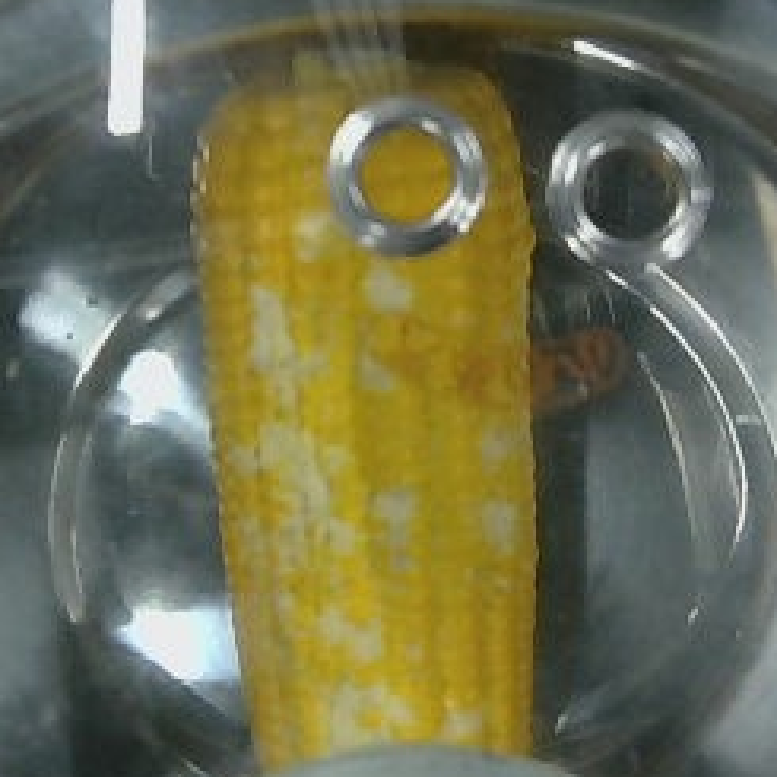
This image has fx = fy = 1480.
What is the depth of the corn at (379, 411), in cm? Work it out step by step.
True span ~ 4.7 cm
Endpoints: (214, 424), (527, 400)
Span in the image = sqrt((527 - 214)**2 + (424 - 400)**2) = 314 px
Depth = focal length * true span / span in the image = 1480 * 4.7 / 314 = 22.2 cm
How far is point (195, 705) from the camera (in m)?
0.290
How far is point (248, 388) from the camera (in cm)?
21.7
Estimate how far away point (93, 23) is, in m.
0.169
